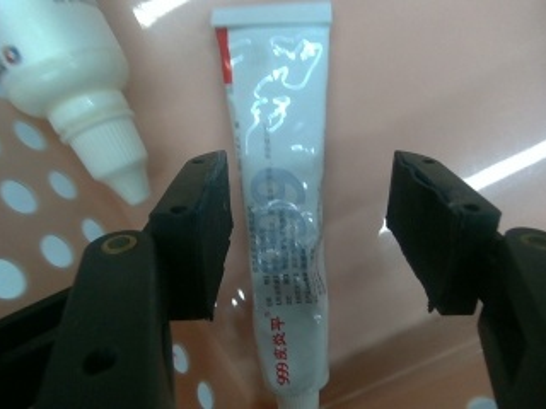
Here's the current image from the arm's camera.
(1) How much distance lies between point (x=294, y=326) and the small white bottle at (x=65, y=77), point to point in mm? Leave out the unit.
Solution: 89
(2) How much distance lies between point (x=444, y=157) and the white tube at (x=280, y=212), point to point in mm? Leave out the unit.
Solution: 57
(3) How much distance lies between point (x=249, y=149) and point (x=471, y=268), point to point in mm? Leave out the unit.
Solution: 67
(4) How much distance lies between point (x=439, y=97) and point (x=41, y=33), point to point in mm? Leave out the unit.
Solution: 108
(5) Compare point (x=41, y=33) with point (x=294, y=326): which one is closer to the camera?
Solution: point (x=41, y=33)
